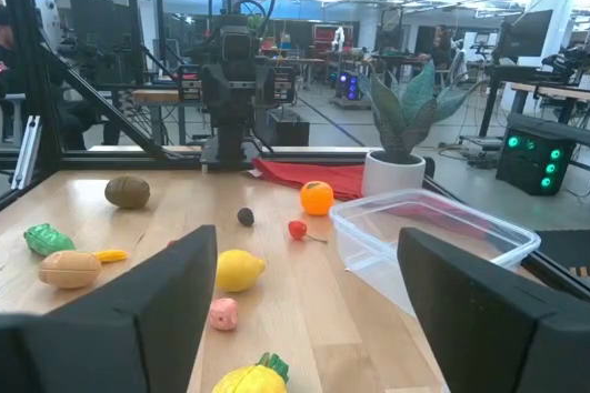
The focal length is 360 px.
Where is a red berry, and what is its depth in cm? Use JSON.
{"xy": [297, 225], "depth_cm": 48.8}
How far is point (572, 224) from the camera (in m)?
2.424
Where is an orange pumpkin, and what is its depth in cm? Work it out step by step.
Position in the image: (316, 192)
Edge pixels: (300, 198), (333, 198)
Span in pixels = 333 - 300 = 33 px
True span ≈ 5.1 cm
Depth = focal length · true span / span in pixels = 360 · 5.1 / 33 = 55.6 cm
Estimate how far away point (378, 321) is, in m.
0.349
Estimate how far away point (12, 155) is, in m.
0.723
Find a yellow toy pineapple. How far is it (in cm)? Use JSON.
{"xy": [262, 378], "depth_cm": 23.8}
